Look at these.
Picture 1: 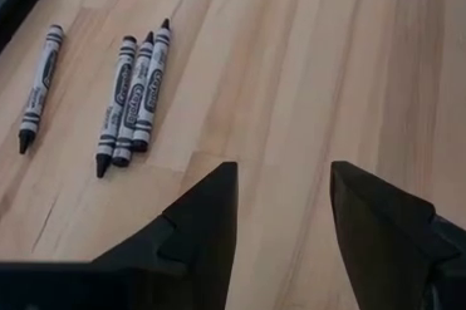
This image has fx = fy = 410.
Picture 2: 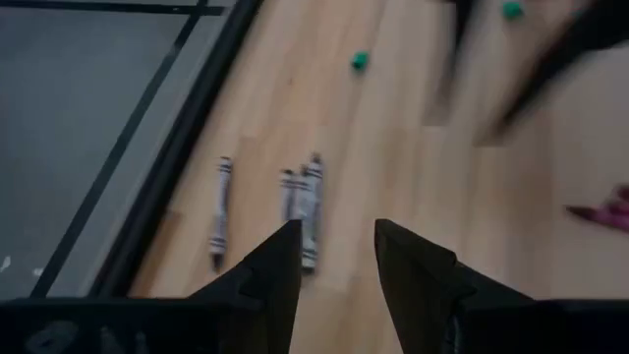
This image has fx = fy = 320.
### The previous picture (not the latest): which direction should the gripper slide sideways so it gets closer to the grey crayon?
left

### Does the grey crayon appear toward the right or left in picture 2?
left

